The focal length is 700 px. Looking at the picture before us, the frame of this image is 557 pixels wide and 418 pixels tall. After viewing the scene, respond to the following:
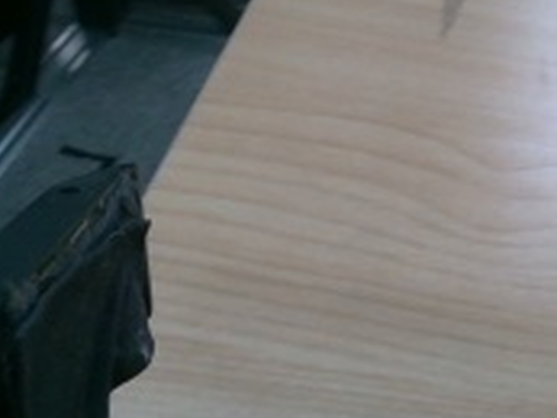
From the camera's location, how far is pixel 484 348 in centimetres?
15.4

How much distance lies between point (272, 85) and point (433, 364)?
0.358 feet

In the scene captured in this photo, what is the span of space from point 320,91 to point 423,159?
0.140ft

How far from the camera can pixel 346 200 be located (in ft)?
0.613

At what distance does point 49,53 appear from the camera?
1293mm

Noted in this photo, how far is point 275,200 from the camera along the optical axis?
0.613 feet

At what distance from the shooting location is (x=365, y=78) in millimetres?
225

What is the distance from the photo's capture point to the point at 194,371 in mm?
151

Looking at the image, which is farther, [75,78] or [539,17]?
[75,78]

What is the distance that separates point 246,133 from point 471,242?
0.239 feet

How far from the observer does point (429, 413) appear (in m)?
0.143

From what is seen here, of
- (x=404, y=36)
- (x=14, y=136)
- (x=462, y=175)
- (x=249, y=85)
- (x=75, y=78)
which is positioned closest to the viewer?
(x=462, y=175)

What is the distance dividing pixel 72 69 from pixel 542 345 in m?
1.219

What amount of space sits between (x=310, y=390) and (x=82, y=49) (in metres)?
1.250

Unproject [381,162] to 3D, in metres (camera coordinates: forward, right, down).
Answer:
(0.197, 0.030, -0.013)

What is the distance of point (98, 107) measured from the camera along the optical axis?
1.192 meters

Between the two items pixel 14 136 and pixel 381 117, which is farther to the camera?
pixel 14 136

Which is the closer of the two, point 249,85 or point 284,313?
point 284,313

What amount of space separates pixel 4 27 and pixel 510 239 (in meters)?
1.188

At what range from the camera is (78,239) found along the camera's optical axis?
80 mm

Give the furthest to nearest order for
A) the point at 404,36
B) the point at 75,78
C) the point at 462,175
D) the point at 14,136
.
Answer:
the point at 75,78, the point at 14,136, the point at 404,36, the point at 462,175

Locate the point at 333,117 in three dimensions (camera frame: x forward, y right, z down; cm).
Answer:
(21.2, 1.7, -2.8)

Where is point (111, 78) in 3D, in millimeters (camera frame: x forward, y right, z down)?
(1245, -287, -227)
